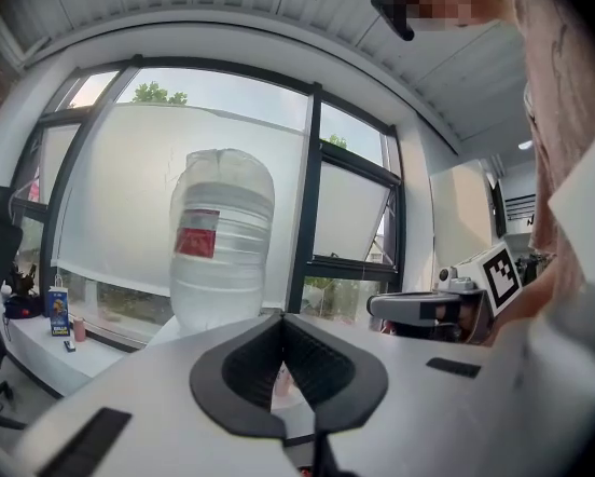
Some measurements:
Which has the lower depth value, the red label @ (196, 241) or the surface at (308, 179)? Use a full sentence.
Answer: Of the red label @ (196, 241) and the surface at (308, 179), the camera is closer to the red label @ (196, 241).
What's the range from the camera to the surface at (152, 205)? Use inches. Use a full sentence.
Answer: The surface at (152, 205) appears at a camera distance of 27.8 inches.
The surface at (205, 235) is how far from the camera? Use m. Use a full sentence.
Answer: In this image, the depth of the surface at (205, 235) is roughly 0.296 meters.
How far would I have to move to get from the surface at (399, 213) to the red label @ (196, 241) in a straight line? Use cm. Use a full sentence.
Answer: The 3D distance between the surface at (399, 213) and the red label @ (196, 241) comes to 150.8 centimeters.
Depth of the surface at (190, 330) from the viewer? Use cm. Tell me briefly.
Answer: The surface at (190, 330) is at a depth of 28.5 centimeters.
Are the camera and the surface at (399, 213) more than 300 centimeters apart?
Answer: No.
